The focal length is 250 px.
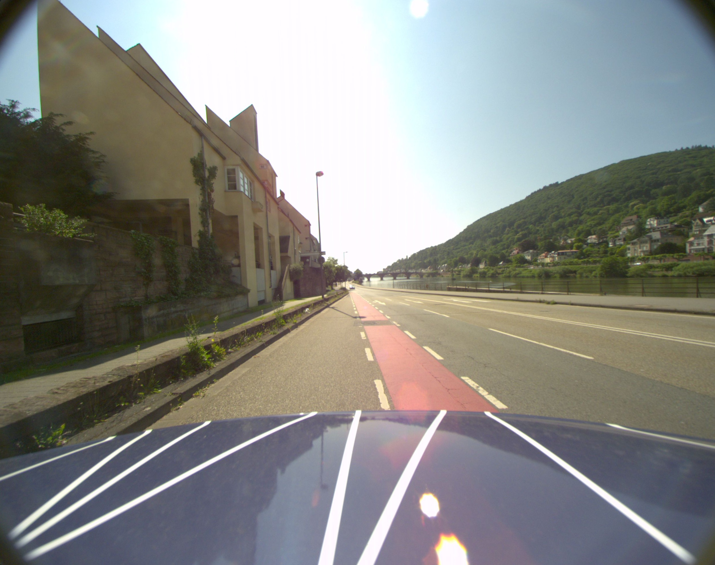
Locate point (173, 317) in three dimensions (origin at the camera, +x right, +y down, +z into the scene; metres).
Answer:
(-6.15, 1.05, 8.34)

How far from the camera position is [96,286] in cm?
639

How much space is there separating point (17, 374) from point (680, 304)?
21.9 meters

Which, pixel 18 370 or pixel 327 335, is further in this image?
pixel 327 335

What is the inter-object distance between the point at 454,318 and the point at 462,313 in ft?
6.34

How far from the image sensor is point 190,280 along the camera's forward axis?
10754 millimetres

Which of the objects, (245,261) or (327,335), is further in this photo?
(245,261)

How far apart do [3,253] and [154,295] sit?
409 centimetres

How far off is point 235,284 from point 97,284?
27.6ft

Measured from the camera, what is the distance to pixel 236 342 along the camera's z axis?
587cm

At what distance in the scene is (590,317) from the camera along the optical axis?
403 inches

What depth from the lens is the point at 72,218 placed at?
969 cm

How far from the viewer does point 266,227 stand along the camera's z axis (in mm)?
20281

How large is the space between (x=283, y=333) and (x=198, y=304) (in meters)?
4.26

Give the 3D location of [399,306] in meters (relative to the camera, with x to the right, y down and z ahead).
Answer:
(2.72, 1.42, 16.79)

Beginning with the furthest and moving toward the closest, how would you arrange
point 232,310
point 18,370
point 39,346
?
point 232,310 > point 39,346 > point 18,370

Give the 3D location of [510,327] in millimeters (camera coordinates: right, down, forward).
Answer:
(5203, 1446, 8632)

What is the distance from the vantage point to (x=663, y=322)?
8.56 metres

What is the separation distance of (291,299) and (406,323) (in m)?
16.7

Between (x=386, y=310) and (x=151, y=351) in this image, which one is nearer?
(x=151, y=351)

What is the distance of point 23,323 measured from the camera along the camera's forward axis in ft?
16.2

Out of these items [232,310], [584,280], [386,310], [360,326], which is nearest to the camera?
[360,326]

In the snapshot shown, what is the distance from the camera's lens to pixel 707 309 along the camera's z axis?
9958 mm
